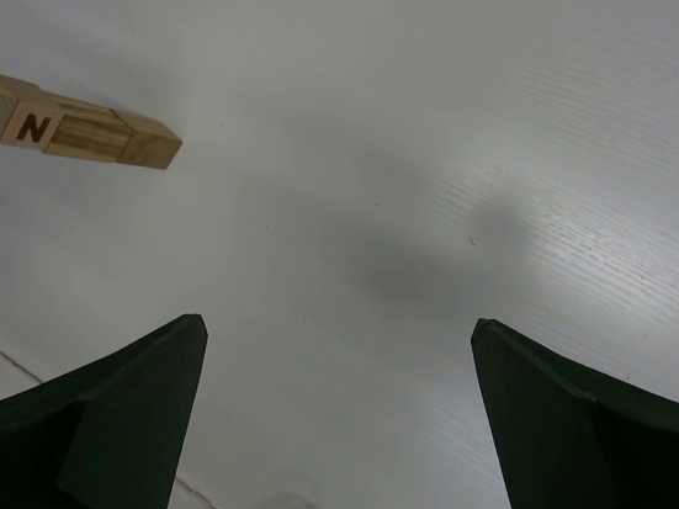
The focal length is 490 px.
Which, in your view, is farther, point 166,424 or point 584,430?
point 166,424

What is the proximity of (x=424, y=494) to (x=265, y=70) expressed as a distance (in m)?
0.350

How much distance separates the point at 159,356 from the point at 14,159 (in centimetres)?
45.9

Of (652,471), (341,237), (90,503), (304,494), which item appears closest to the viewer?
(652,471)

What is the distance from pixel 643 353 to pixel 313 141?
0.273m

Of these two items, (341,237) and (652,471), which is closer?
(652,471)

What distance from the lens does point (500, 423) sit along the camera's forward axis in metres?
0.124

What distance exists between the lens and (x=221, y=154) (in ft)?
1.302

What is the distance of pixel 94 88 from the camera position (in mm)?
430

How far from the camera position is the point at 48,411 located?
7.7cm

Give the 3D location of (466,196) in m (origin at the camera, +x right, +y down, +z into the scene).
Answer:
(0.089, -0.041, 0.340)

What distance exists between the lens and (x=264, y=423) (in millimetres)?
407

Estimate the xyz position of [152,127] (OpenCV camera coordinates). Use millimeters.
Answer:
(-149, -101, 387)

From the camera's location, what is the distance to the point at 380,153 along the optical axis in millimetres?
357

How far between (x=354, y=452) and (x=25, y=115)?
32.3cm

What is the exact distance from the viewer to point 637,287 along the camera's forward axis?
0.311 m

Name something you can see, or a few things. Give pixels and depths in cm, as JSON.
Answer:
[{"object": "tower", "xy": [64, 128], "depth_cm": 30.4}]

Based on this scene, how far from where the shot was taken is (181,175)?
1.346 ft
